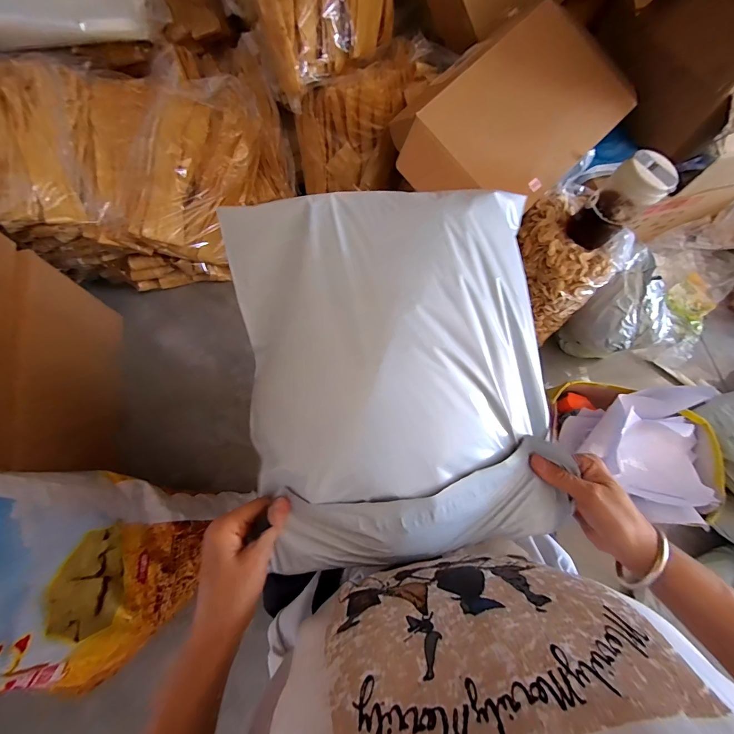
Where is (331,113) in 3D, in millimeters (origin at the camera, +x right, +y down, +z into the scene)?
(-72, -511, 675)

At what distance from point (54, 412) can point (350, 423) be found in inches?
22.10

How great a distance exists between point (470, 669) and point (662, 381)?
3.046 feet

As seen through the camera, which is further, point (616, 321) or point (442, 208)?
point (616, 321)

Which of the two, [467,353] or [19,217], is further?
[19,217]

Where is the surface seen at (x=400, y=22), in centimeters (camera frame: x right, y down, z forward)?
(7.6, -78.0, 75.9)

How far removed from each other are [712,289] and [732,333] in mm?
187

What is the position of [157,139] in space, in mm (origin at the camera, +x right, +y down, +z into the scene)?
(-415, -449, 663)

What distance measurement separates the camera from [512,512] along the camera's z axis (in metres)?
0.330

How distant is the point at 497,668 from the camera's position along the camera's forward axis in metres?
0.179

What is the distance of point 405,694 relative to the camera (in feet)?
0.572

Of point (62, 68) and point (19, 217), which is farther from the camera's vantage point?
point (62, 68)

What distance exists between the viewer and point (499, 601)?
21.8 cm

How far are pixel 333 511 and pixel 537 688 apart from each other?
17.3 centimetres

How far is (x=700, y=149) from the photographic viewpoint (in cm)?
63.8

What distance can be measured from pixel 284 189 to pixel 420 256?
2.199 ft

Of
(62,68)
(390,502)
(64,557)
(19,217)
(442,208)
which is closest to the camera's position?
(390,502)

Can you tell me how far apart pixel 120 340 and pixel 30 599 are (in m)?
0.496

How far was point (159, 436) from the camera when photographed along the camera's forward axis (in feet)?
2.404

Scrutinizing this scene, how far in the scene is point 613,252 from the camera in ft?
1.955

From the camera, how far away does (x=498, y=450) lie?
12.98 inches

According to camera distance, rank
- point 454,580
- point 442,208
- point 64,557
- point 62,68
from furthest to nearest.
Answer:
point 62,68, point 64,557, point 442,208, point 454,580

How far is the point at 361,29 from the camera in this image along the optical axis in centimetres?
62.5
